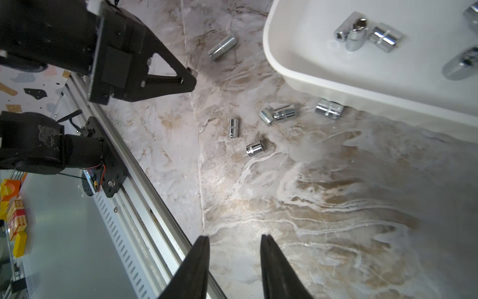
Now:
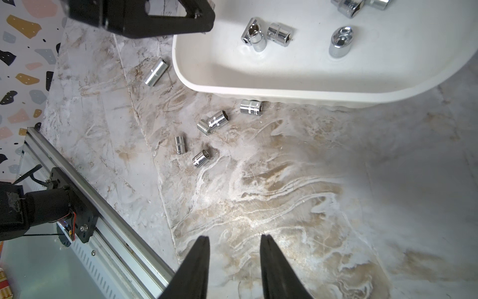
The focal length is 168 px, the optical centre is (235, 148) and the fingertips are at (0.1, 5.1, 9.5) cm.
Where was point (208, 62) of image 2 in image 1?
[287, 48]
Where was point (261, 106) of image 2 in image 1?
[342, 111]
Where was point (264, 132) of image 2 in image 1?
[335, 140]
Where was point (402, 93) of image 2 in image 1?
out of view
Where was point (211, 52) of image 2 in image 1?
[292, 39]
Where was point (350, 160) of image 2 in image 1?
[438, 196]
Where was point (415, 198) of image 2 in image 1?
out of view
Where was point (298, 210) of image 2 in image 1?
[357, 232]
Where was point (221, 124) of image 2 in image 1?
[287, 118]
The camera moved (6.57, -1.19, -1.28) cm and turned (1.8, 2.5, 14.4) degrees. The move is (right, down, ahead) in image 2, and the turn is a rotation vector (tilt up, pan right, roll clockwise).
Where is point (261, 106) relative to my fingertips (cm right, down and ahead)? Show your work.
Match in image 1: (342, 111)
Lens distortion: small
Without the rotation = (342, 111) rotated by (-1.8, -2.5, -14.4) degrees = (320, 94)
Parallax in x = 320 − 261 = 59 px
Pixels from centre = 320 − 235 = 85 px
Depth = (focal length × move right − pixels from centre × move ahead) ÷ parallax = (168 × 6.57 − 85 × (-1.28)) ÷ 59 = (1103.76 − (-108.8)) ÷ 59 = 1212.56 ÷ 59 = 20.6 cm
Right of the camera ≈ 3.1 cm
Down from the camera ≈ -4.8 cm
Offset = (right, down, depth) − fingertips = (3.1, -4.8, 20.6) − (0.1, 5.1, 9.5) = (3.0, -9.9, 11.1) cm
Would the fingertips close on that exact spot? no
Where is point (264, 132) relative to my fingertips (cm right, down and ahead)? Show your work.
Match in image 1: (335, 140)
Lens distortion: small
Without the rotation = (335, 140) rotated by (-1.8, -2.5, -14.4) degrees = (321, 122)
Parallax in x = 321 − 264 = 57 px
Pixels from centre = 321 − 235 = 86 px
Depth = (focal length × move right − pixels from centre × move ahead) ÷ parallax = (168 × 6.57 − 86 × (-1.28)) ÷ 57 = (1103.76 − (-110.08)) ÷ 57 = 1213.84 ÷ 57 = 21.3 cm
Right of the camera = (x − centre x) × depth ÷ focal length = (264 − 235) × 21.3 ÷ 168 = 3.7 cm
Down from the camera = (y − centre y) × depth ÷ focal length = (132 − 148) × 21.3 ÷ 168 = -2.0 cm
Offset = (right, down, depth) − fingertips = (3.7, -2.0, 21.3) − (0.1, 5.1, 9.5) = (3.6, -7.1, 11.8) cm
Would the fingertips close on that exact spot? no
